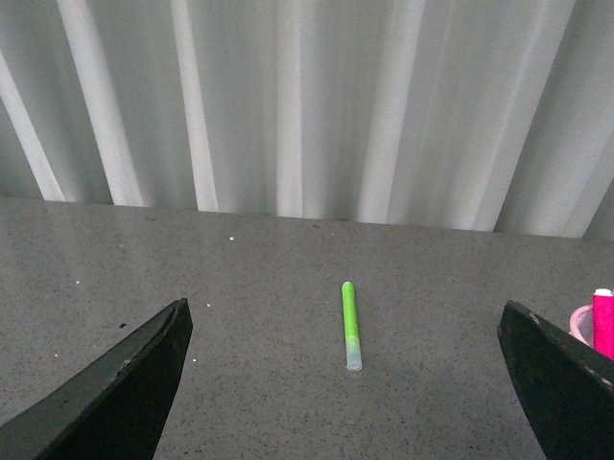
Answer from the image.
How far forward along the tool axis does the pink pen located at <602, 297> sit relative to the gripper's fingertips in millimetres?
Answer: 201 mm.
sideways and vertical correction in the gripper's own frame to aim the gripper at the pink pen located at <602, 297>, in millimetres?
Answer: Right 269 mm and down 159 mm.
